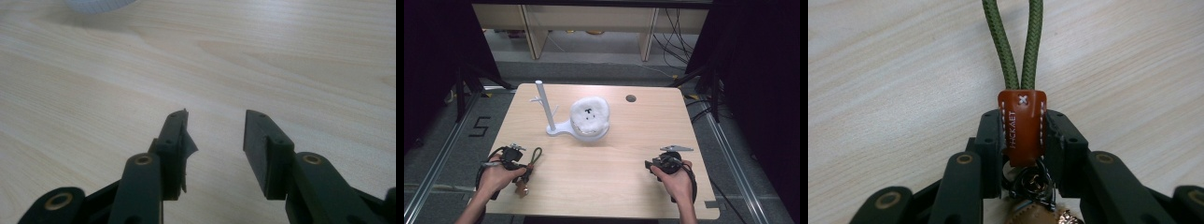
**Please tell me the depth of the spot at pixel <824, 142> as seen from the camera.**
Approximately 0.111m.

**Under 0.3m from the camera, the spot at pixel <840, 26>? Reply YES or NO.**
YES

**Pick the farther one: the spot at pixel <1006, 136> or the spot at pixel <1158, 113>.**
The spot at pixel <1158, 113> sits farther back.

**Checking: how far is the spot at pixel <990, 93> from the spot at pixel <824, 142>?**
That's roughly 0.095m.

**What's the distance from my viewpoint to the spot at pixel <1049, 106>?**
Roughly 0.123m from the viewpoint.

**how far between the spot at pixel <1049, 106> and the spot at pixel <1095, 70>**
It's about 0.038m.

